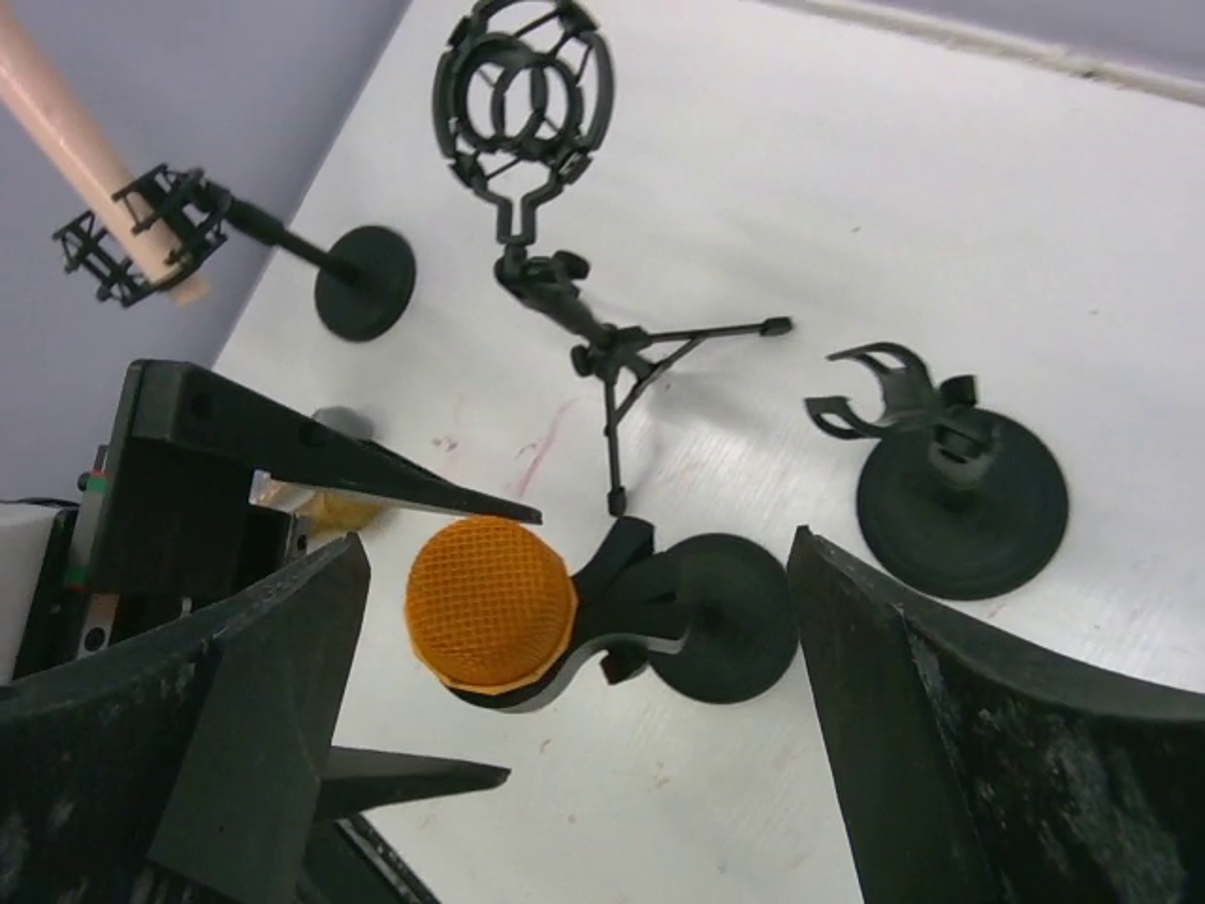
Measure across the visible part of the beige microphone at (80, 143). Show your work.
Physical span: about 3.4 cm
Edges: (53, 163), (99, 129)
Apparent span = sqrt((99 - 53)^2 + (163 - 129)^2) = 57 px
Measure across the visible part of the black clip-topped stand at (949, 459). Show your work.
Physical span: about 10.3 cm
Edges: (857, 502), (1023, 426)
Apparent span = sqrt((1023 - 857)^2 + (502 - 426)^2) = 183 px
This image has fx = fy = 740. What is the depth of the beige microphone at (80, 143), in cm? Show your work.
Distance = focal length * physical span / apparent span = 740 * 3.4 / 57 = 44.1 cm
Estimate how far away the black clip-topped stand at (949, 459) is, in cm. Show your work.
Distance = focal length * physical span / apparent span = 740 * 10.3 / 183 = 41.7 cm
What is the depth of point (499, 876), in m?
0.522
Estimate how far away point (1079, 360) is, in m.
0.430
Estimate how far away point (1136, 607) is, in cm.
39.8
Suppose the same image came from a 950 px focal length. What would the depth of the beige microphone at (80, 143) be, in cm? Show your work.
Distance = focal length * physical span / apparent span = 950 * 3.4 / 57 = 56.7 cm
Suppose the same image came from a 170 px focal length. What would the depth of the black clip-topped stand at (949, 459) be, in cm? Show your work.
Distance = focal length * physical span / apparent span = 170 * 10.3 / 183 = 9.6 cm
